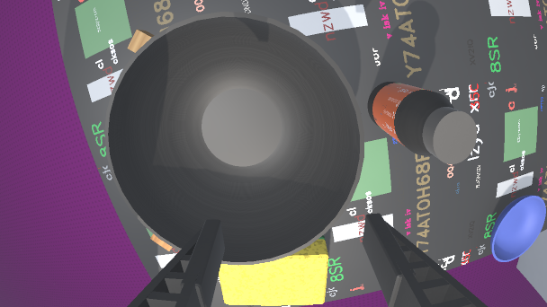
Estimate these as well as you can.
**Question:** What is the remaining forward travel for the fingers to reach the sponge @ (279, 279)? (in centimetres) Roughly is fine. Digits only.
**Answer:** 11

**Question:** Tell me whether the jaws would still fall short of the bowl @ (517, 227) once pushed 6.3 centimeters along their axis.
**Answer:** yes

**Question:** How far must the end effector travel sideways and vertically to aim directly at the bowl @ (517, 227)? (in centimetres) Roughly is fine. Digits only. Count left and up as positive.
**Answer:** [-30, -11]

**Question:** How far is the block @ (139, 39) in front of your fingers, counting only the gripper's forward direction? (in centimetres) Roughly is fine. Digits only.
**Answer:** 13

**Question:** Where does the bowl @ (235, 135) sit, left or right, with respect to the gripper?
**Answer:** left

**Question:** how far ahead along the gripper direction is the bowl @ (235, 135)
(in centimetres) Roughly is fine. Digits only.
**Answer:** 15

